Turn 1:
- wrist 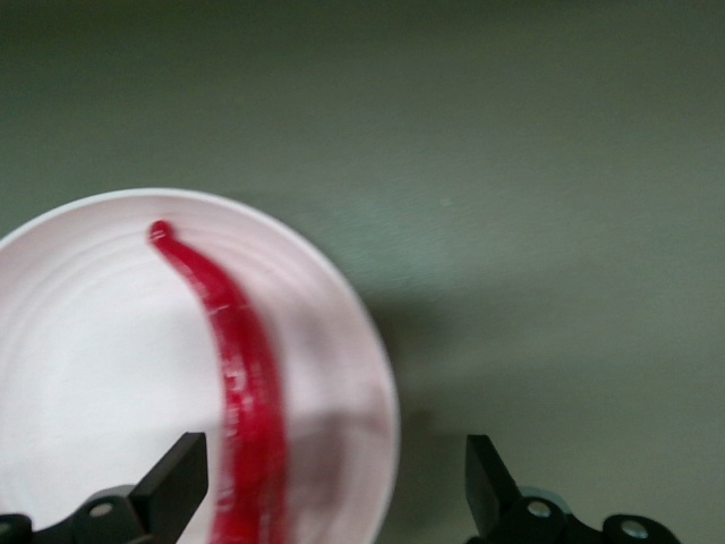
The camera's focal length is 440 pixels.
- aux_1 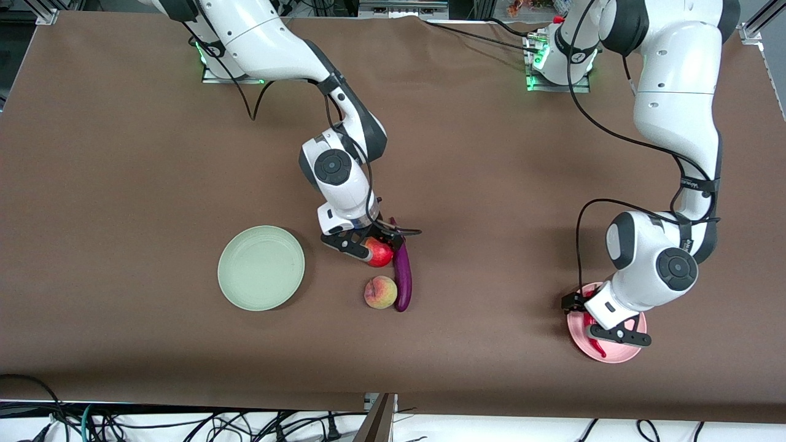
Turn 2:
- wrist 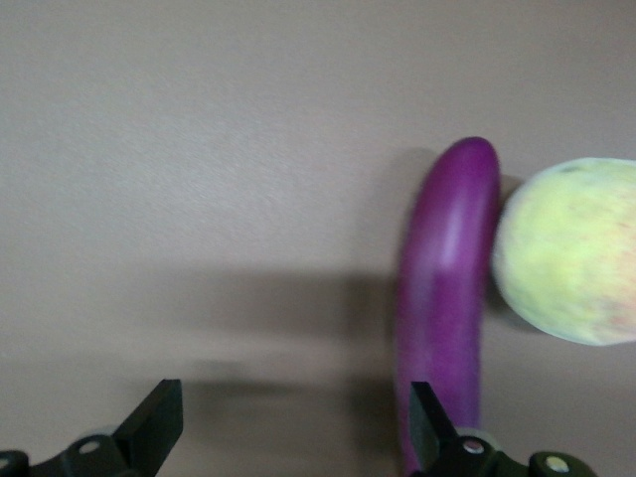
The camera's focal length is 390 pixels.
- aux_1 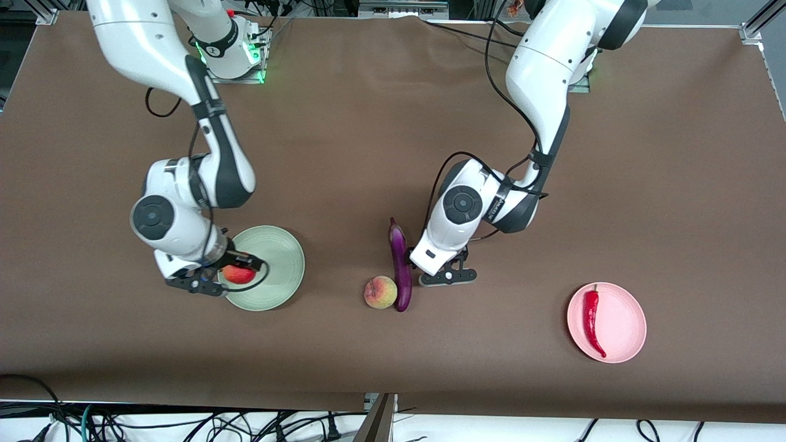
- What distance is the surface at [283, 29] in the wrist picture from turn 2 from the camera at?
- 0.189 m
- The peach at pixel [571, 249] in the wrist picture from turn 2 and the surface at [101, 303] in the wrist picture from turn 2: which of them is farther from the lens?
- The surface at [101, 303] in the wrist picture from turn 2
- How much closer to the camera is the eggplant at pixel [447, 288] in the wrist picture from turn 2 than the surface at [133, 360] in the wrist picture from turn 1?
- 0.032 m
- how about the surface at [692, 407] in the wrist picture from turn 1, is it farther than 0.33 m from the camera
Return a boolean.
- False
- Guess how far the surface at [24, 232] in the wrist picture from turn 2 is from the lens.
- 0.178 m
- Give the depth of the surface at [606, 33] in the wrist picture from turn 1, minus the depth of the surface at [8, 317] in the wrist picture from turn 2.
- 0.028 m
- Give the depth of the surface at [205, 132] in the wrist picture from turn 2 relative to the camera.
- 0.186 m
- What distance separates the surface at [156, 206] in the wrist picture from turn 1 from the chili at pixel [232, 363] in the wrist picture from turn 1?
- 0.072 m
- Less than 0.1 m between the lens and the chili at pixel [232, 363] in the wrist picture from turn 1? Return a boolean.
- False
